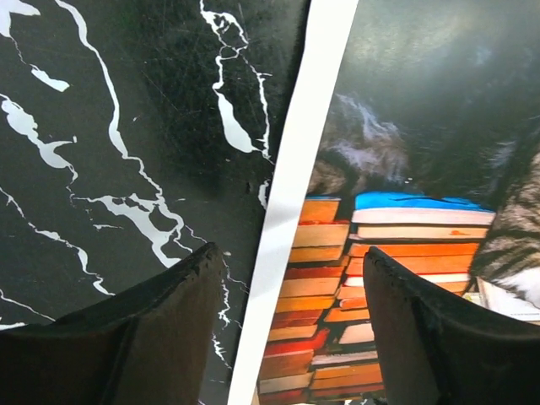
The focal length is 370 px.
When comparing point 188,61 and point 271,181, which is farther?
point 271,181

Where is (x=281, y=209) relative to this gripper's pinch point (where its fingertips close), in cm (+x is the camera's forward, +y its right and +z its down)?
(2.0, -0.3, -1.6)

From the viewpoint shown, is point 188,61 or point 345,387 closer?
point 188,61

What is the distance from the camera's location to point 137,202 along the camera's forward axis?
160mm

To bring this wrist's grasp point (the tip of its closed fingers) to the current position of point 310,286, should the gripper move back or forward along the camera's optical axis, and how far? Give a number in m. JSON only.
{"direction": "forward", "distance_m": 0.052}

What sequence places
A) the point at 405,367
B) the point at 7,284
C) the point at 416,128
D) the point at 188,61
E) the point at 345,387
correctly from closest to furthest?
1. the point at 405,367
2. the point at 188,61
3. the point at 416,128
4. the point at 7,284
5. the point at 345,387

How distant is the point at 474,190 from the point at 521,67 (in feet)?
0.20

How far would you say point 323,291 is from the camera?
20.5cm

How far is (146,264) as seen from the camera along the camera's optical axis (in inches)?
7.06

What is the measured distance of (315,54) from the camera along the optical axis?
5.20 inches

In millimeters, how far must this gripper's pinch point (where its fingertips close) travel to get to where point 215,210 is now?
41

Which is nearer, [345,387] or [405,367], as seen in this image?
[405,367]

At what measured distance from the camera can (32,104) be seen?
0.13 meters

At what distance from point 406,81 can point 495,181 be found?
78 millimetres

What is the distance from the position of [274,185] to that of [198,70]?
5.6 centimetres

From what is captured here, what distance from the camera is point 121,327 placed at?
2.64 inches

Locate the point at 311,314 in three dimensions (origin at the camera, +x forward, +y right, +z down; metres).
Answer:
(0.215, 0.025, 0.067)

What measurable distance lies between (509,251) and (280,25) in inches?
7.25

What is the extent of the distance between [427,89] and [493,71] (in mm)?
29

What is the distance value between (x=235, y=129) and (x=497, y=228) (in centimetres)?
15.5

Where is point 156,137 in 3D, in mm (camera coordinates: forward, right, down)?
(144, -43, -25)

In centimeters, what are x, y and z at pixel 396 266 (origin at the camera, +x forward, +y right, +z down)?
(11.2, 4.0, 2.0)

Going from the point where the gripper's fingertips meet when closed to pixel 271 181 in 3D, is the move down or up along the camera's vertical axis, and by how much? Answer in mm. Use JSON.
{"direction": "up", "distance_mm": 28}

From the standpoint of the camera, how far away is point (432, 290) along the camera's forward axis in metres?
0.09

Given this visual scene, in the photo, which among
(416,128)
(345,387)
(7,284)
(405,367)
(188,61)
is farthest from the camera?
(345,387)

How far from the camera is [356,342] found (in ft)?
0.78

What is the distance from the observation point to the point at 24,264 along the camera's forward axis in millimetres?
170
